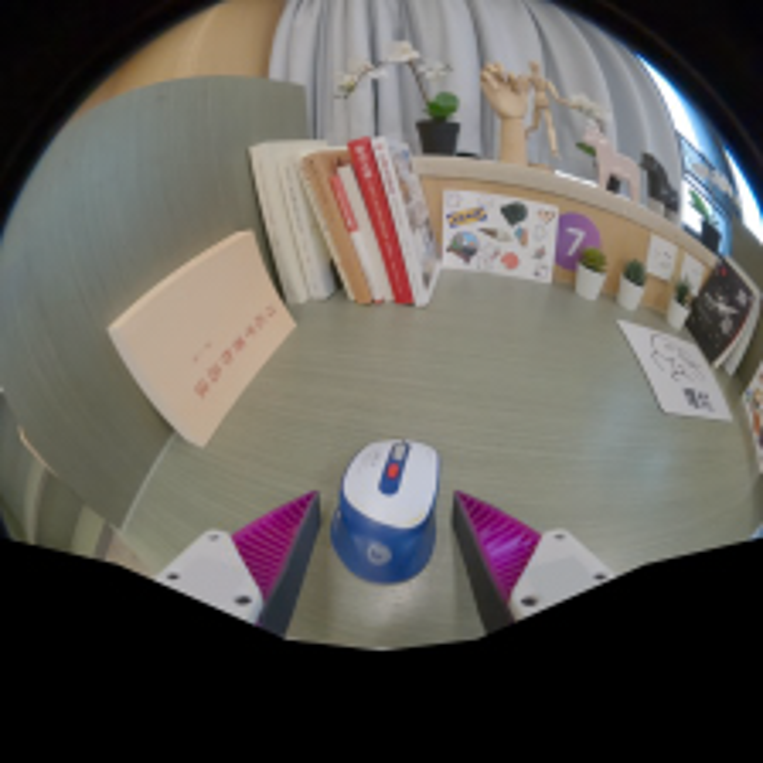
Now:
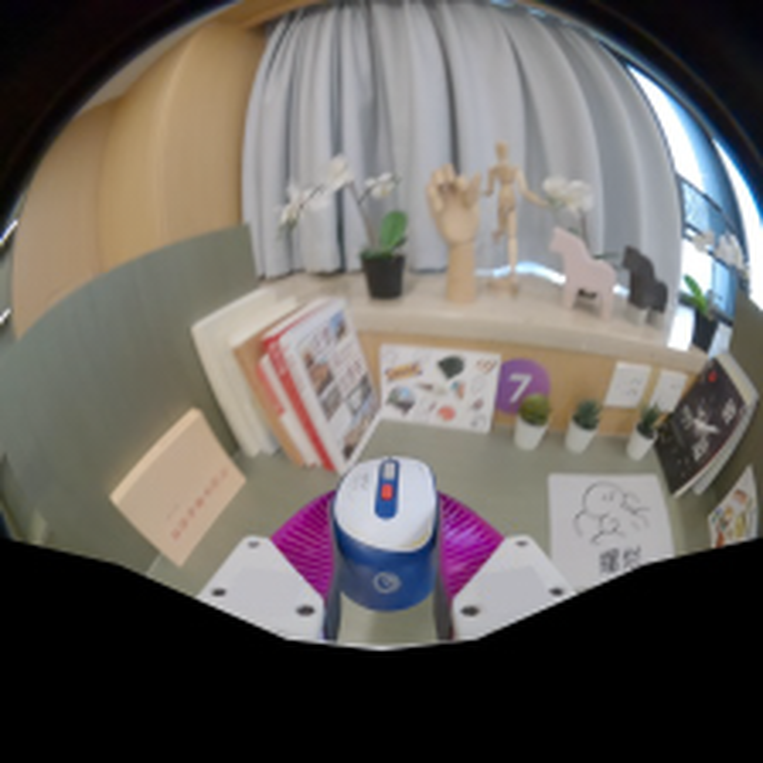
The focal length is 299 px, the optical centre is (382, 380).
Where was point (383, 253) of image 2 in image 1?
[439, 117]
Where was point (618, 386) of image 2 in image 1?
[654, 257]
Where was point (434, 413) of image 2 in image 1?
[498, 260]
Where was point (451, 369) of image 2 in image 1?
[514, 216]
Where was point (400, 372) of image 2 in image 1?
[463, 217]
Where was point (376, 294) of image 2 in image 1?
[431, 151]
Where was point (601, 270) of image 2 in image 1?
[626, 163]
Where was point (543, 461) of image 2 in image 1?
[606, 309]
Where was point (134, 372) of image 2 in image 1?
[183, 171]
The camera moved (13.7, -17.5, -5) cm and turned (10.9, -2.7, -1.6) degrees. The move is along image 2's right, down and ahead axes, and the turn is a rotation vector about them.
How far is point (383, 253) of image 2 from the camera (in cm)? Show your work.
In image 1: (439, 117)
Lens distortion: too large to triangulate
Estimated depth ≈ 50.0 cm
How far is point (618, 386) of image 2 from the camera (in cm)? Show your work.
In image 1: (654, 257)
Lens distortion: too large to triangulate
Estimated depth ≈ 40.7 cm
